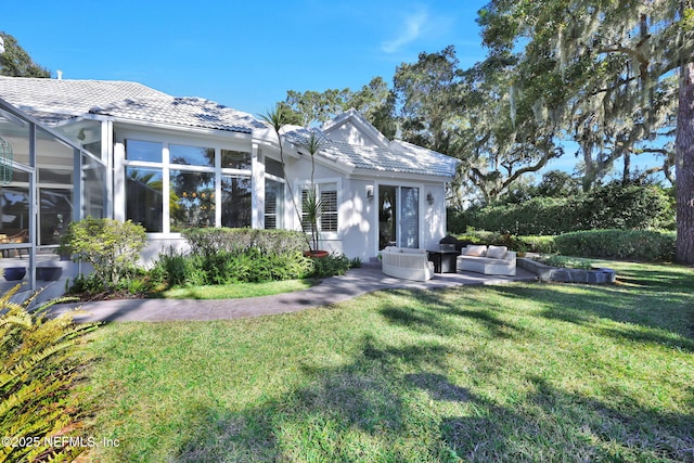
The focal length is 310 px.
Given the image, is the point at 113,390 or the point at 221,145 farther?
the point at 221,145

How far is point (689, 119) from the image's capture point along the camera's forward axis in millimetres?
9680

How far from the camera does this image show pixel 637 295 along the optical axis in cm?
597

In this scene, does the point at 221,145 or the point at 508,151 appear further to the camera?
the point at 508,151

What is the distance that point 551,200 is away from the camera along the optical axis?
15781mm

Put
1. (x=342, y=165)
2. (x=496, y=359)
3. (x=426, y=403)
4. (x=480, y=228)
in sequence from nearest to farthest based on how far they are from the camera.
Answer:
(x=426, y=403)
(x=496, y=359)
(x=342, y=165)
(x=480, y=228)

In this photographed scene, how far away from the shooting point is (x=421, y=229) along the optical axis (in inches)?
434

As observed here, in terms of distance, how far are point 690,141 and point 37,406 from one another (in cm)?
1537

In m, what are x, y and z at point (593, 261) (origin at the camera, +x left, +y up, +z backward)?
(-7.94, -0.98, -9.94)

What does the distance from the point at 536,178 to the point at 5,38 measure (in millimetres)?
42036

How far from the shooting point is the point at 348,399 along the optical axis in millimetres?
2520

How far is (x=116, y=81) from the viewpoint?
38.4ft

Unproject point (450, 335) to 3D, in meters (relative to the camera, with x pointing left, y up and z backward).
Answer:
(-1.31, -1.31, -3.89)

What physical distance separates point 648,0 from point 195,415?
13966mm

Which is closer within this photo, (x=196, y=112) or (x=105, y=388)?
(x=105, y=388)

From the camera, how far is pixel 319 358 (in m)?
3.25

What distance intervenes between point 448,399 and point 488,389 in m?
0.42

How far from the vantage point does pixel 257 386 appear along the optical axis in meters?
2.69

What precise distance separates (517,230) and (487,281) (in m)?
11.6

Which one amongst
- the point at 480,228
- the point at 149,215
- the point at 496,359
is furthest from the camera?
the point at 480,228

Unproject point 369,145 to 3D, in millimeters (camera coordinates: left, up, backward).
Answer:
(-938, 3616, -13031)

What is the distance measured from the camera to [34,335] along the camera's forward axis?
7.80 feet

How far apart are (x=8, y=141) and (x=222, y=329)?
465cm
